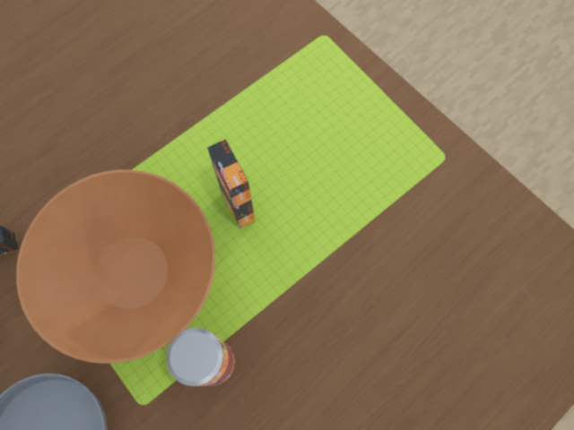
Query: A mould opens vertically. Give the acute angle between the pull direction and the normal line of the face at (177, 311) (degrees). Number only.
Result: 44
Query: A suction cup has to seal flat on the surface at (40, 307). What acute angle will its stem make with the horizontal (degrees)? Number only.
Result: 41
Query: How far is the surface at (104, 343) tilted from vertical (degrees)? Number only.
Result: 44
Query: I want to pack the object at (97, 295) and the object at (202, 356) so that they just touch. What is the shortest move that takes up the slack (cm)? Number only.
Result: 1.1
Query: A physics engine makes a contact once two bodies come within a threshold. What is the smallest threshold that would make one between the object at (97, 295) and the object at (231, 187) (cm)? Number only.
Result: 3.2
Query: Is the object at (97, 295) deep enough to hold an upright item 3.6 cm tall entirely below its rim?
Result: yes
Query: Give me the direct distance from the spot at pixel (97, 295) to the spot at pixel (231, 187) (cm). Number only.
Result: 23.5
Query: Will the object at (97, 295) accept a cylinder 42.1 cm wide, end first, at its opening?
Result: no
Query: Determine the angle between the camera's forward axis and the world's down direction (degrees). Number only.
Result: 18
